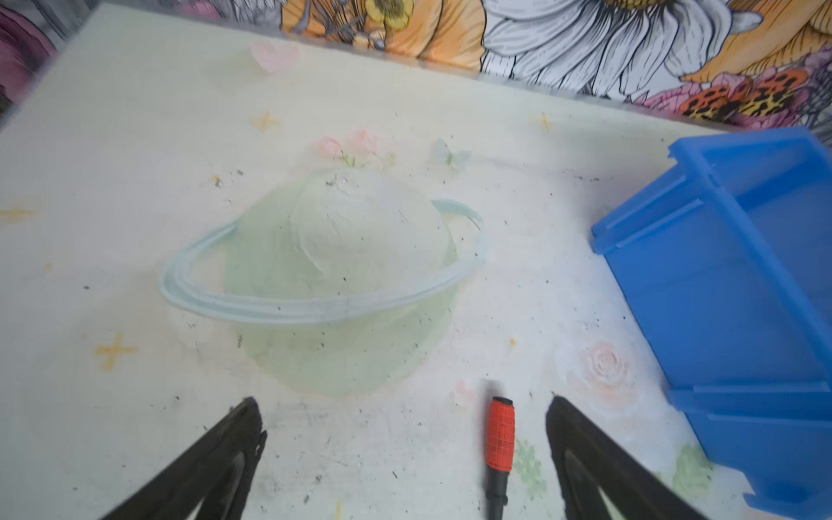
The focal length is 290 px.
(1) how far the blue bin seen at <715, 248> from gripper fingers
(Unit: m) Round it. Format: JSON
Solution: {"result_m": 0.25}
